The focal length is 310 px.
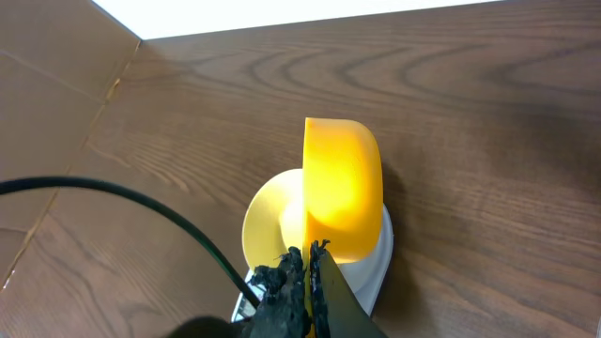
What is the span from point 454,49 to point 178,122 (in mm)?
506

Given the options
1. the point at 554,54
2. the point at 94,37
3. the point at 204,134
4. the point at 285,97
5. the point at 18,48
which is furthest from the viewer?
the point at 94,37

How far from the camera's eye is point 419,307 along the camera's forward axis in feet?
0.95

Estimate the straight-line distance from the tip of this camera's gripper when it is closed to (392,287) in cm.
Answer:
25.0

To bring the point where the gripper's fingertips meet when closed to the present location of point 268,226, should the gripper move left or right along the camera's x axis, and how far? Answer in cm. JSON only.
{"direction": "left", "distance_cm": 3.3}

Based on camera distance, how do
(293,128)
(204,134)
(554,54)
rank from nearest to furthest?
(554,54)
(293,128)
(204,134)

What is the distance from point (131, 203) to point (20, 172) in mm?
385

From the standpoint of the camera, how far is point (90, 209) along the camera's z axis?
0.68 meters

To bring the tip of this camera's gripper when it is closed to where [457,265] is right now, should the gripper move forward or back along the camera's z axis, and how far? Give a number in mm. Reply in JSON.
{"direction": "forward", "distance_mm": 192}

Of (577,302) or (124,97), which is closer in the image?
(577,302)

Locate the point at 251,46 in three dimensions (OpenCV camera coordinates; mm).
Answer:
(-90, -235, 592)

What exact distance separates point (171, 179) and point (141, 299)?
0.21 metres

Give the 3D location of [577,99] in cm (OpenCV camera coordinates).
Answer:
(26.7, -6.5, 28.8)

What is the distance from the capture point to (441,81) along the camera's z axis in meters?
0.36

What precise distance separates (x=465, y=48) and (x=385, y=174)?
0.18 metres

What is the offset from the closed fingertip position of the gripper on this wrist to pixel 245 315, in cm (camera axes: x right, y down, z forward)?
(-6.2, 14.2, 26.7)

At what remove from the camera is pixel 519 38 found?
1.101ft

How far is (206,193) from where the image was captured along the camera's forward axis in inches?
19.72

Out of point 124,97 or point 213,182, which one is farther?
point 124,97

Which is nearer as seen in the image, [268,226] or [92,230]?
[268,226]

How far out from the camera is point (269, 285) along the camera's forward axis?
0.08 m

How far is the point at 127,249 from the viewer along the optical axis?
21.88 inches

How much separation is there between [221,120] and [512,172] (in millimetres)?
443

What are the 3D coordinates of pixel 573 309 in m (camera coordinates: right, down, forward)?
(0.216, 0.112, 0.237)

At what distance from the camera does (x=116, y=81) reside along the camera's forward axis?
2.827 feet

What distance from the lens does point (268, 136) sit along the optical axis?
477 mm

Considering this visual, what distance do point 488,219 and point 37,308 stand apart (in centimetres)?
84.6
